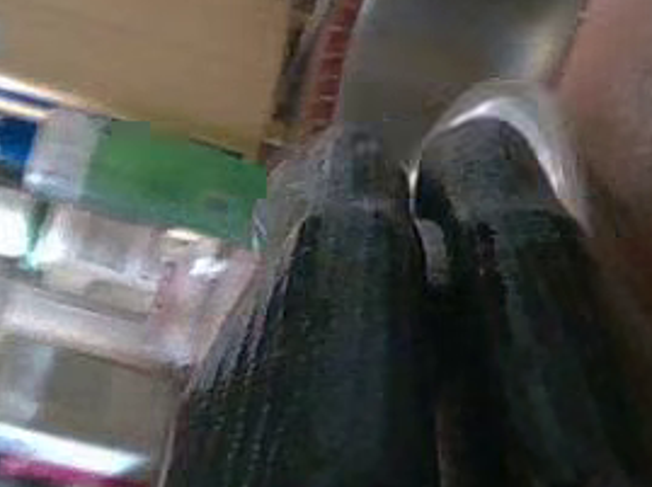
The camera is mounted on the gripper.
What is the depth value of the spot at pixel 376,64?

660 mm

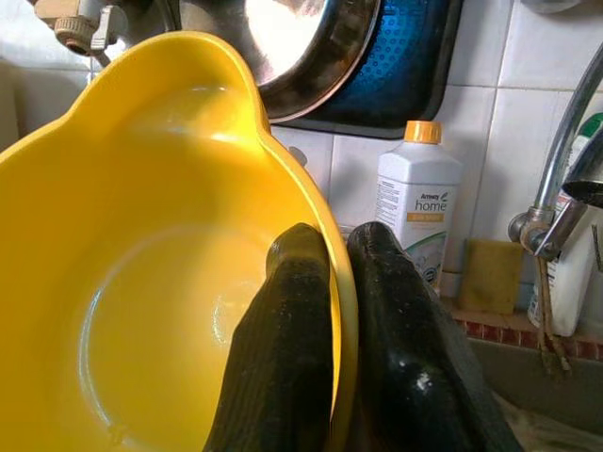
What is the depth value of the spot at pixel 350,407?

65 mm

